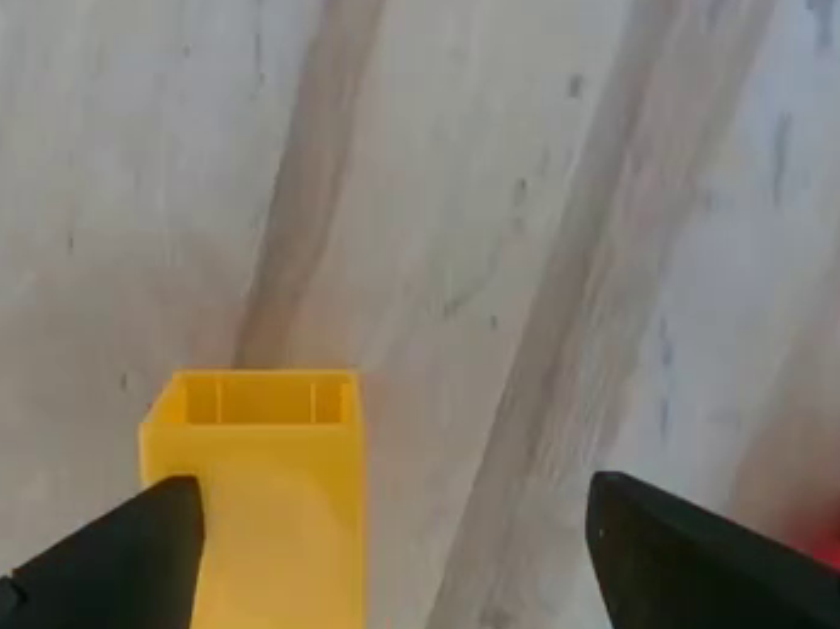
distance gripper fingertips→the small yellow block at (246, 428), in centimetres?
Approximately 2.2 centimeters
